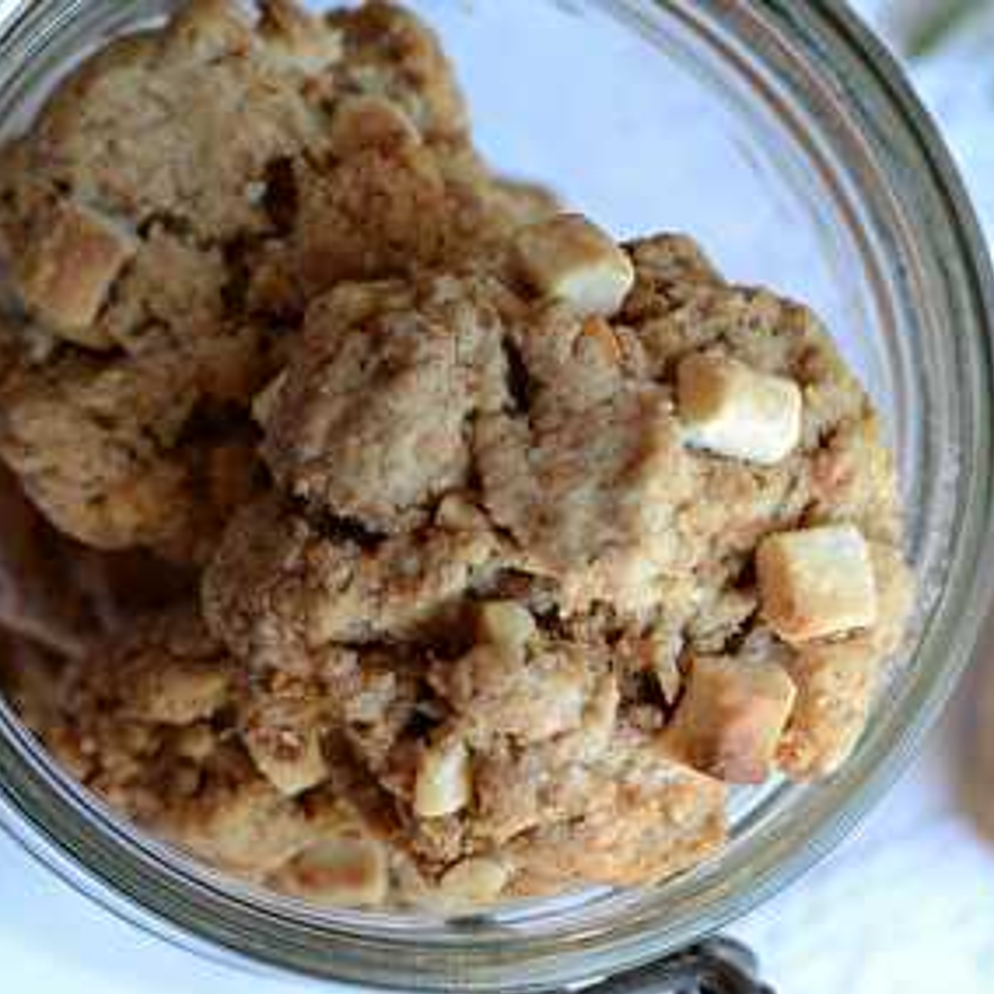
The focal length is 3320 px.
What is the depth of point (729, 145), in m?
0.370
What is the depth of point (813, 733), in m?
0.331
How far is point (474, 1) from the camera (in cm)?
36.5
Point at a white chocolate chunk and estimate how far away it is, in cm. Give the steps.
Position in the image: (729, 719)
Edges: (680, 764), (782, 670)
Size in pixels = √((782 - 680)² + (764 - 670)²) = 139 px
True size ≈ 1.3 cm
Distance from the camera = focal length · true size / size in pixels = 3320 · 1.3 / 139 = 31.1 cm
